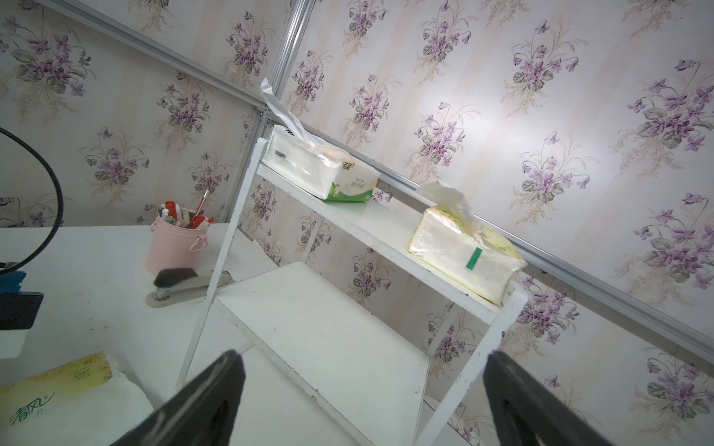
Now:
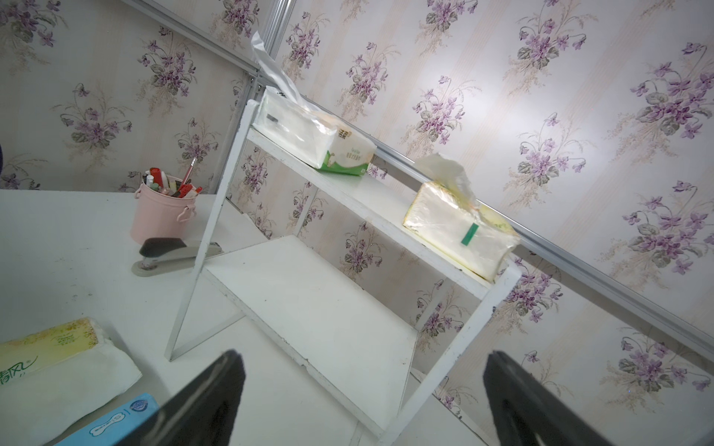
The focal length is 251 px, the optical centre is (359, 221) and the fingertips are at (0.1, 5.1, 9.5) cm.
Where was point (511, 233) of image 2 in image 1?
[515, 256]
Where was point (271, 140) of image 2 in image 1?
[279, 174]
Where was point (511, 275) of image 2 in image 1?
[518, 299]
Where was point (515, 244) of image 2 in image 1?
[520, 267]
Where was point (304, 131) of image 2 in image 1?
[310, 165]
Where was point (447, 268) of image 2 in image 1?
[453, 293]
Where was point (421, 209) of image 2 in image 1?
[424, 235]
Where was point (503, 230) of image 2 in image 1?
[507, 254]
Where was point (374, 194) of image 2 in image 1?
[379, 220]
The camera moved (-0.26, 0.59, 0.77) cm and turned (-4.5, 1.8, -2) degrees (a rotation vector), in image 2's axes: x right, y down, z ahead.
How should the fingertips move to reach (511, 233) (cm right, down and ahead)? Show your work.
In image 1: (515, 256)
Lens distortion: small
With the camera's turn undone = (515, 256) rotated by (4.5, -1.8, 2) degrees = (502, 241)
Shift in x = 502 − 511 = -9 px, too small to triangulate
Estimated depth ≈ 21.1 cm
Right of the camera = (x − centre x) × depth / focal length = (511 − 359) × 21.1 / 251 = 12.8 cm
Down from the camera = (y − centre y) × depth / focal length = (233 − 221) × 21.1 / 251 = 1.0 cm
Offset = (right, down, depth) − fingertips = (12.8, 1.0, 21.1) − (0.1, 5.1, 9.5) = (12.7, -4.1, 11.6) cm
Between the fingers? no
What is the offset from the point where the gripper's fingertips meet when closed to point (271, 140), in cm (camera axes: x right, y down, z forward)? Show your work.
In image 1: (279, 174)
Lens distortion: small, but non-square pixels can throw off triangulation
Estimated depth ≈ 26.1 cm
Right of the camera ≈ -9.2 cm
Down from the camera ≈ -7.9 cm
Offset = (right, down, depth) − fingertips = (-9.2, -7.9, 26.1) − (0.1, 5.1, 9.5) = (-9.3, -13.0, 16.6) cm
Between the fingers? no
